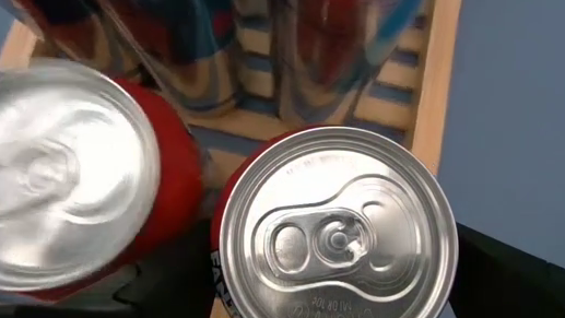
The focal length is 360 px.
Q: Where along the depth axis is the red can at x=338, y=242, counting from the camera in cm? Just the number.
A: 8.2
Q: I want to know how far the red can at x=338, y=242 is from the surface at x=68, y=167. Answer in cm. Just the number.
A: 6.2
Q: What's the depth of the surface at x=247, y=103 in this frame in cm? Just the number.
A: 20.8
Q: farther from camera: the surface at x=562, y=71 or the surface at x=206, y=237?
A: surface at x=562, y=71
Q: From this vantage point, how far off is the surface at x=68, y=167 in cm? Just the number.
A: 7.9
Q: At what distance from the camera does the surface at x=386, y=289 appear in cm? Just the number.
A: 7.9
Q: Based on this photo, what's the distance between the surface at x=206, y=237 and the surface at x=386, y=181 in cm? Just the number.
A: 4.8
